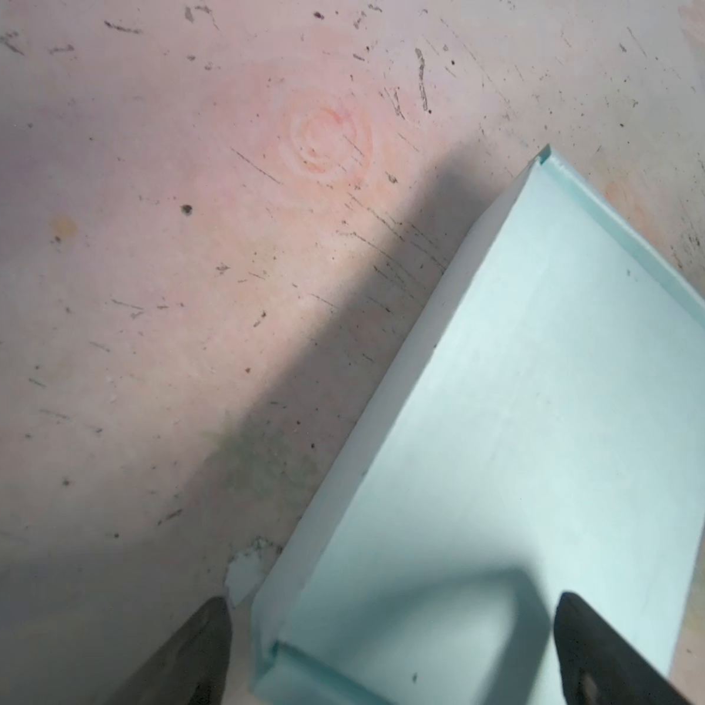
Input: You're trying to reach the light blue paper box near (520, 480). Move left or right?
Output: Right, no doubt.
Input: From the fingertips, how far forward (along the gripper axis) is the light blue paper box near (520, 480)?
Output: Close to 2.0cm.
